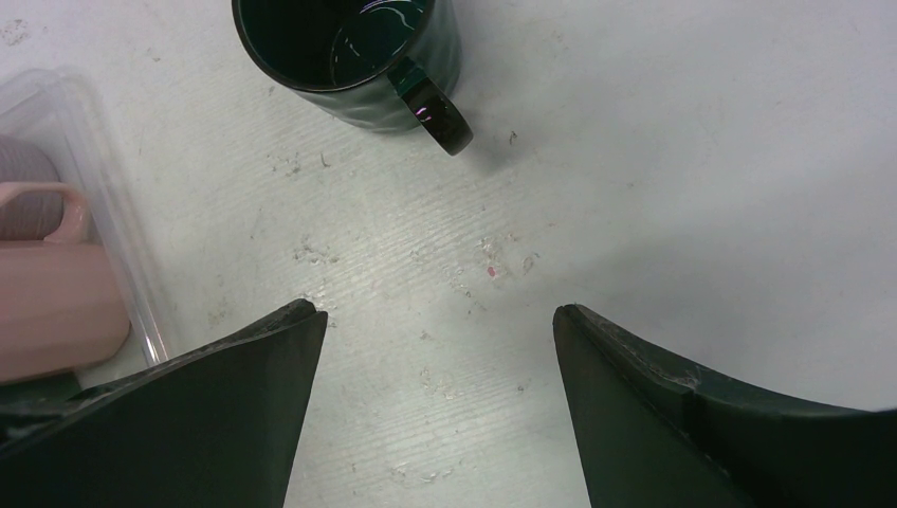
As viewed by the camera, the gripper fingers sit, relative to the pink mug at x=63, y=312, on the right.
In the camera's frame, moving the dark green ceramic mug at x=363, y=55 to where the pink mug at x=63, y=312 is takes 17cm to the left, 15cm down and 1cm back.
